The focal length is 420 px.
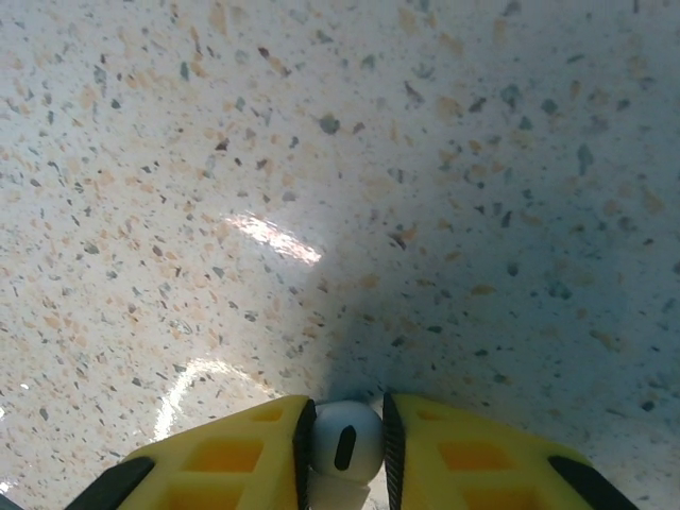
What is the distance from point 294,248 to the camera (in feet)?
0.280

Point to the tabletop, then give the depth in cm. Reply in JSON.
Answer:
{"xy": [320, 159], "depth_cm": 7.7}

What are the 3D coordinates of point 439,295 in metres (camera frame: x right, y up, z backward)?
(0.019, -0.007, -0.080)

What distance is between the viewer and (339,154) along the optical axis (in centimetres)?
7.6

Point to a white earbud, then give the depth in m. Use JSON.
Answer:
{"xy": [347, 436], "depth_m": 0.083}

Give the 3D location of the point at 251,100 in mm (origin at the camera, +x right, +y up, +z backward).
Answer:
(-17, 30, -77)

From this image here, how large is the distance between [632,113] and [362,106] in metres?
0.041

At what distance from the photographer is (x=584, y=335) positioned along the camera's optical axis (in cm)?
7.4

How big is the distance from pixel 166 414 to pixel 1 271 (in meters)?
0.063

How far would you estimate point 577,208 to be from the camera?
6.7 centimetres

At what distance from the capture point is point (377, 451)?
8.4 cm

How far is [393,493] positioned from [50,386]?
4.46 inches

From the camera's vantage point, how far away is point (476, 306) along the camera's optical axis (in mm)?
78

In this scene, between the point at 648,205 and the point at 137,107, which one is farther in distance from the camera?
the point at 137,107

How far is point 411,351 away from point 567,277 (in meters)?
0.033

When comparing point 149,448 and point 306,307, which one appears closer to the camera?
point 149,448

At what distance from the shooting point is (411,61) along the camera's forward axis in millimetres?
67

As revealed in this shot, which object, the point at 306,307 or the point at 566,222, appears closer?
the point at 566,222

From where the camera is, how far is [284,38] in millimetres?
72
